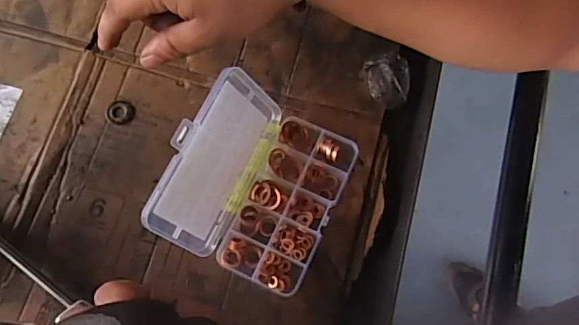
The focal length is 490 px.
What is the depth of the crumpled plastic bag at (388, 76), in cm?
40.2
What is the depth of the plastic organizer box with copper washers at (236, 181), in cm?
35.3
